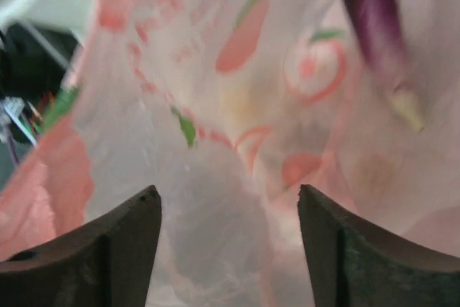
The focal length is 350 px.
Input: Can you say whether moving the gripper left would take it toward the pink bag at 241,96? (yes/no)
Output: No.
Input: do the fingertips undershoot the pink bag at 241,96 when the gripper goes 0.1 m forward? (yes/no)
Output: Yes.
